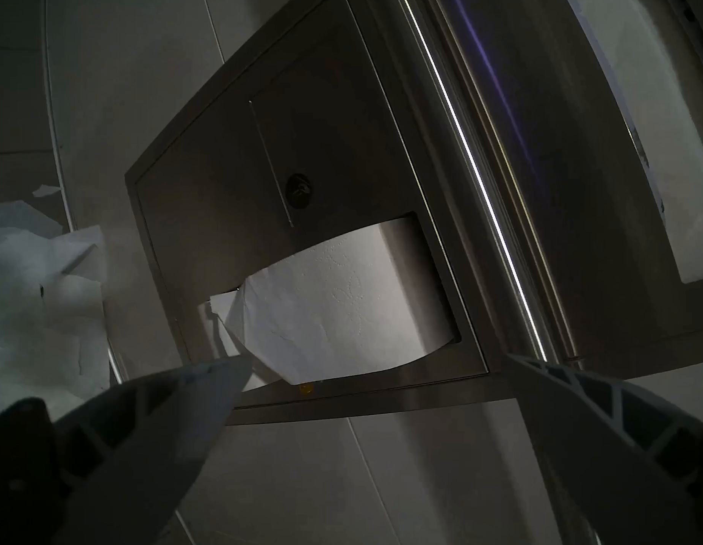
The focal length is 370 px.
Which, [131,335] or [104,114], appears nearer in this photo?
[104,114]

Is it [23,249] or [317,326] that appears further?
[23,249]

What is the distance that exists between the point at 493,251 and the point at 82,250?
0.776 m

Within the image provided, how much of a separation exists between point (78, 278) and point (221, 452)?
0.458m

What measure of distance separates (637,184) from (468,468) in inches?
11.86

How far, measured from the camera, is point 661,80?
208 millimetres

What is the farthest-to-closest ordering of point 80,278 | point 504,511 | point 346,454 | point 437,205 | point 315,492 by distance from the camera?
point 80,278, point 315,492, point 346,454, point 504,511, point 437,205

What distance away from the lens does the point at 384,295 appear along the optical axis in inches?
12.35

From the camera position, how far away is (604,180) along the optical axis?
24.0 centimetres

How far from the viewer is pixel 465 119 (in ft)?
0.776

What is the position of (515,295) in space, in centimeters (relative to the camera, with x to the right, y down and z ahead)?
(10.7, 1.5, 23.3)

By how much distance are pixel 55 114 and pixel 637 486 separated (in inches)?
44.58

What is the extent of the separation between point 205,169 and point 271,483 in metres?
0.466

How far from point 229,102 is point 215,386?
1.394 ft

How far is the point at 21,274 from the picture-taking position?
618 millimetres

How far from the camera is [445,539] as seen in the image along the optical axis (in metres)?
0.388

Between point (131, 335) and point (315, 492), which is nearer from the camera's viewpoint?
point (315, 492)

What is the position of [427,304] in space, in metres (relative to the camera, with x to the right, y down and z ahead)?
(0.066, 0.029, 0.319)

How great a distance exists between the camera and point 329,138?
360mm

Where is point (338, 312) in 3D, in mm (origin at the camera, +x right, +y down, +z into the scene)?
(-13, 36, 328)

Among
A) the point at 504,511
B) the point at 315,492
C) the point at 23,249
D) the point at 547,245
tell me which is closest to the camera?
the point at 547,245

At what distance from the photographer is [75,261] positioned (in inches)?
27.47

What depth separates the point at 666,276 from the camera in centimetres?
22.6
